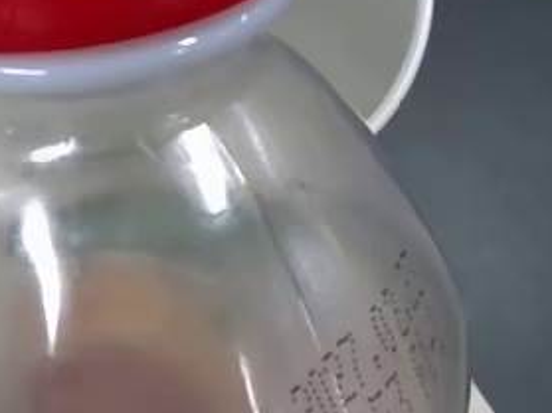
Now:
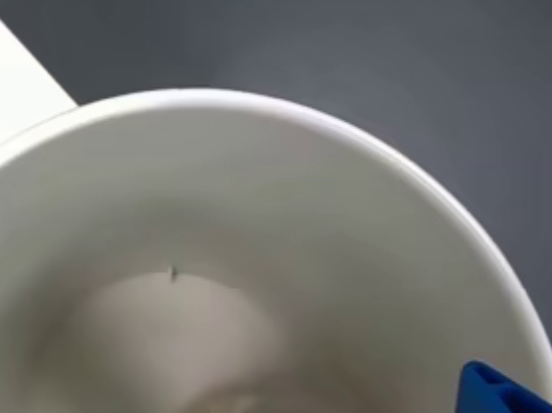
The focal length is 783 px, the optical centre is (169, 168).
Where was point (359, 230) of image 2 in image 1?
out of view
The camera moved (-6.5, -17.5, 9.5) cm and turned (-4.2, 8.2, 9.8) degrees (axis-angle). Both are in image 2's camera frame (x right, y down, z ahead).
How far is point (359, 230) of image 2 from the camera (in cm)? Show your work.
In image 1: out of view, so can't triangulate
Estimated depth: about 27.5 cm
